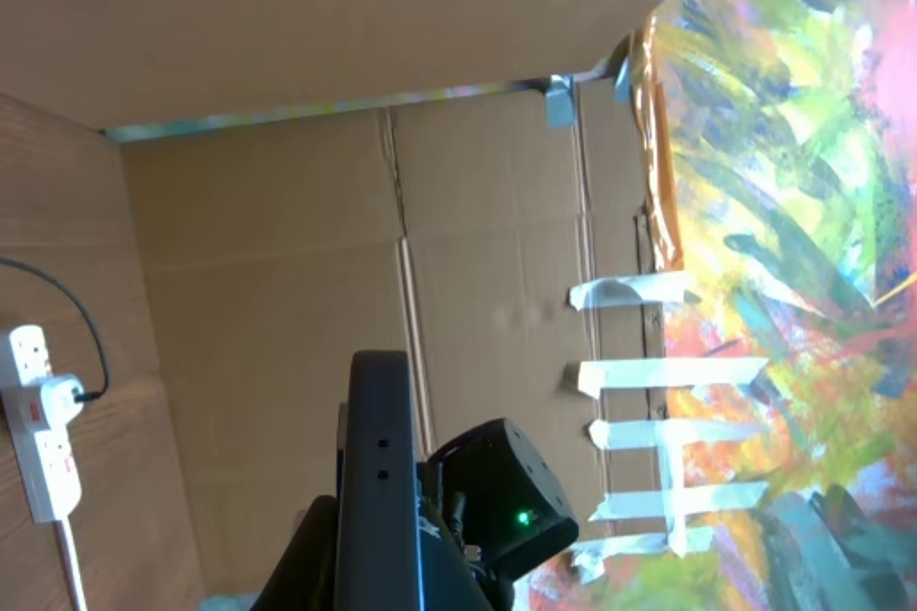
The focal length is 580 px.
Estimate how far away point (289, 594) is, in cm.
6.3
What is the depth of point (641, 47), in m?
0.883
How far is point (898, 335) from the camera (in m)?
0.992
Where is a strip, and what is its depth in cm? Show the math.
Pixel: (641, 373)
Opposite edges: (577, 381), (767, 363)
Span in pixels = √((767 - 577)² + (381 - 363)²) = 191 px
Real span ≈ 33.4 cm
Depth = focal length · real span / span in pixels = 580 · 33.4 / 191 = 101.4 cm
